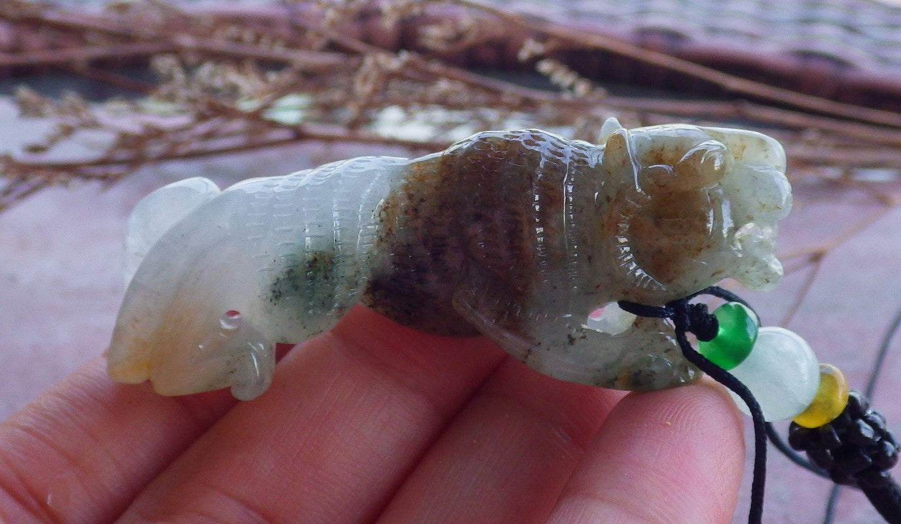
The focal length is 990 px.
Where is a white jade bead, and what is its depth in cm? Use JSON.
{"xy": [779, 373], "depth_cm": 9.8}
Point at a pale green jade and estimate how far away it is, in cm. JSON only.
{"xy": [453, 255], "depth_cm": 10.2}
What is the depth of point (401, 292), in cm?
10.5
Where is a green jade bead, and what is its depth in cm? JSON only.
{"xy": [731, 336], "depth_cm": 9.8}
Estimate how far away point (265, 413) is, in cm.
10.8
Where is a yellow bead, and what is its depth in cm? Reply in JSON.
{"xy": [826, 399], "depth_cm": 9.8}
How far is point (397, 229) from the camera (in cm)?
10.3
